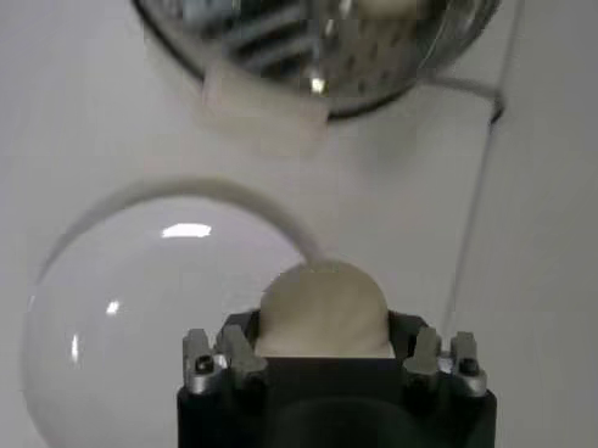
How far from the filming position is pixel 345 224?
493mm

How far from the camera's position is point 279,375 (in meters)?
0.154

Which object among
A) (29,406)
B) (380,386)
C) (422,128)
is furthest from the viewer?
(422,128)

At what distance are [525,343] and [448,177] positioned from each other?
26.4 centimetres

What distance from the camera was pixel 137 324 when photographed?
1.414 ft

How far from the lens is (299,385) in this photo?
0.485 ft

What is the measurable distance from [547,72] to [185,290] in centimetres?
57.3

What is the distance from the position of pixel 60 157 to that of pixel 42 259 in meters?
0.108

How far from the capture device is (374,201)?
50.2 centimetres

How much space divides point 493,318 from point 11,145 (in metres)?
0.614

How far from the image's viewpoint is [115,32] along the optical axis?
0.430m

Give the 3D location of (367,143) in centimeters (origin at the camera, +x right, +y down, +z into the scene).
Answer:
(8.6, -10.1, 49.9)

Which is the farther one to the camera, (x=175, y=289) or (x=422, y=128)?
(x=422, y=128)

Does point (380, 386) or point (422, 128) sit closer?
point (380, 386)

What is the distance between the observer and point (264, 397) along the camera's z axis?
0.463 ft

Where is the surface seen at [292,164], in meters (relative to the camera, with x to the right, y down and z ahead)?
(-0.007, -0.070, 0.476)

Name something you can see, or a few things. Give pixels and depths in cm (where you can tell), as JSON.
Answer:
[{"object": "steamer", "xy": [311, 49]}, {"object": "plate", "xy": [117, 329], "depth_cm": 42.6}]

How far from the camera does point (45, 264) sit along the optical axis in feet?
1.359
